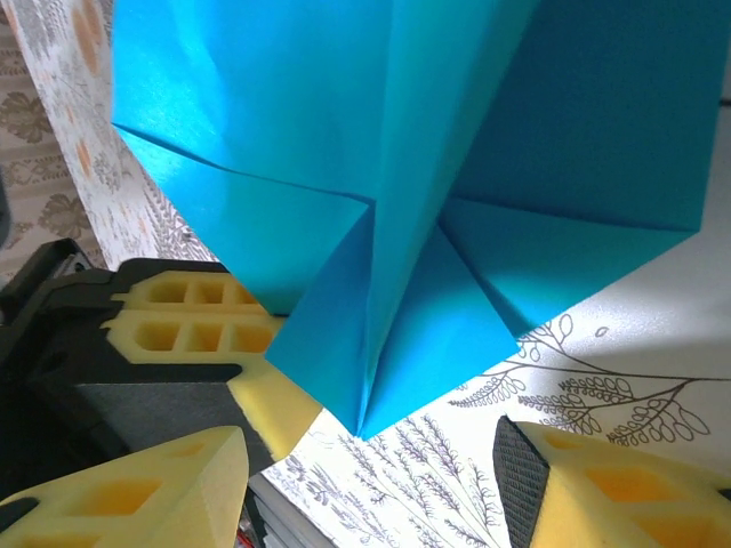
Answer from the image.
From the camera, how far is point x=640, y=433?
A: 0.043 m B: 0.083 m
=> B
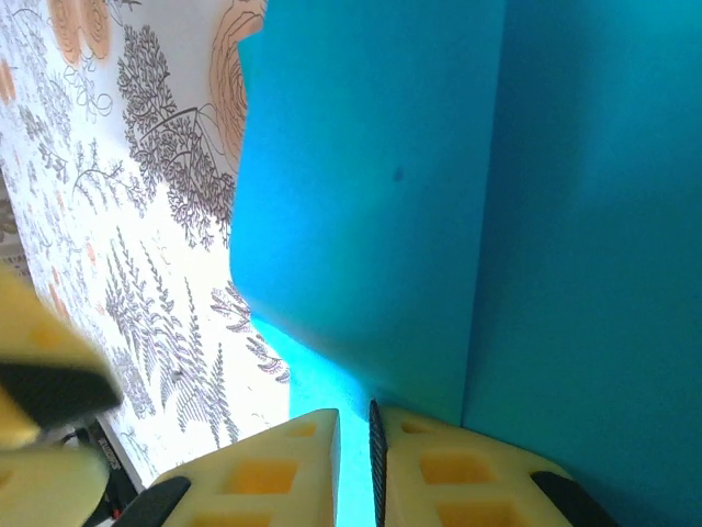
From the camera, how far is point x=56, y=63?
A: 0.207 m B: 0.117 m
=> A
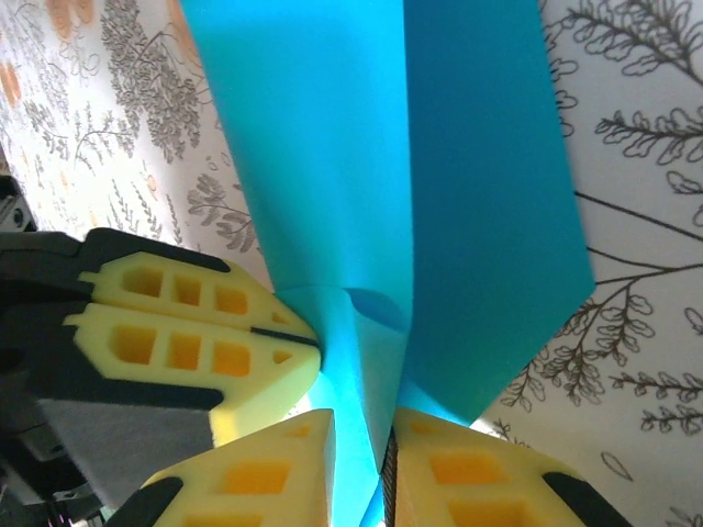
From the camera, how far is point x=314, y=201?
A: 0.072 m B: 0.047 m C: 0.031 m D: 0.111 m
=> D
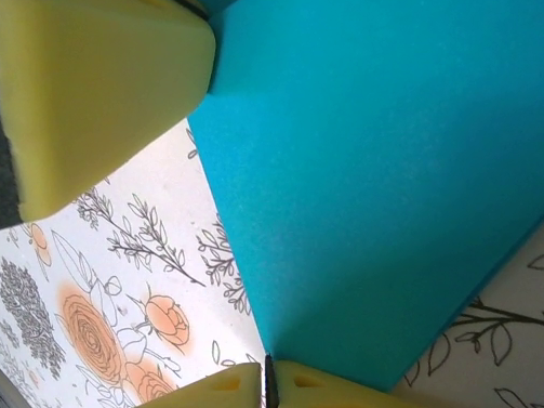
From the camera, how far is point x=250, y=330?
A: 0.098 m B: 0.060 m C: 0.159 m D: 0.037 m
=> A
